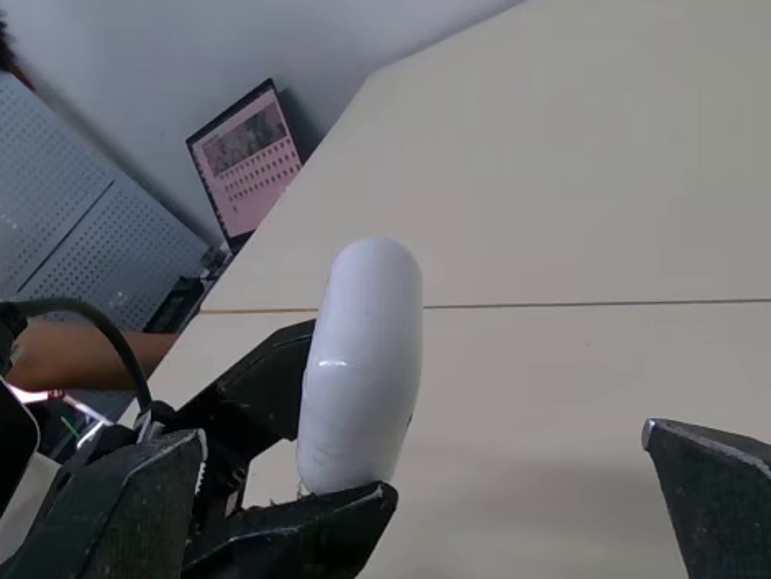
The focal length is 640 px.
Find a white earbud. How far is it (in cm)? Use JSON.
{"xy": [364, 356], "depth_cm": 11.6}
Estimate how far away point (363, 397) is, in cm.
11.6
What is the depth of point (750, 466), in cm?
7.5
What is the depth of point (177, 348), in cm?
78.9
